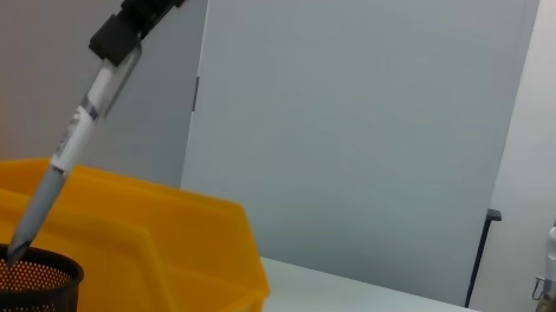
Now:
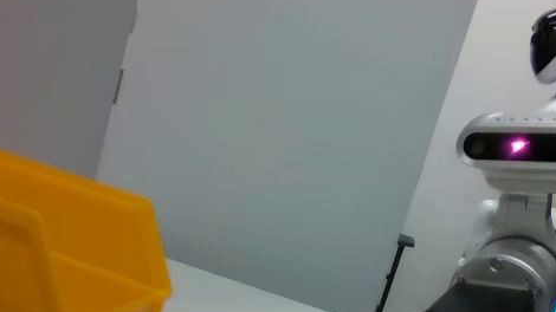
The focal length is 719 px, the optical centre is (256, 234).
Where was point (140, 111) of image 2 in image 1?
[218, 115]
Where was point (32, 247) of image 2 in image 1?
[142, 261]
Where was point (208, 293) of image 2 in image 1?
[300, 287]
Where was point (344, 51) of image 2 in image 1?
[415, 34]
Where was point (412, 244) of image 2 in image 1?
[499, 217]
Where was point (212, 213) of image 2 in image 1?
[295, 207]
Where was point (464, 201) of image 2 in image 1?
[550, 169]
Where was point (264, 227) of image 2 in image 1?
[348, 217]
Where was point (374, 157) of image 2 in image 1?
[454, 138]
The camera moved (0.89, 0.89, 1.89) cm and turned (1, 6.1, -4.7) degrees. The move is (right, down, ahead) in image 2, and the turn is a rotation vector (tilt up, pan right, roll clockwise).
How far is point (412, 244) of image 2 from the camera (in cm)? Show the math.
In image 1: (499, 217)
Lens distortion: small
Without the rotation = (499, 217) rotated by (-1, -6.1, 4.7) degrees = (416, 246)
Parallax in x = 416 − 412 = 4 px, too small to triangulate
Estimated depth ≈ 254.6 cm
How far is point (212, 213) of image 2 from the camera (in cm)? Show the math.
In image 1: (295, 207)
Lens distortion: small
Without the rotation = (295, 207) rotated by (-1, -6.1, 4.7) degrees = (220, 220)
Parallax in x = 220 − 212 = 8 px, too small to triangulate
Estimated depth ≈ 92.7 cm
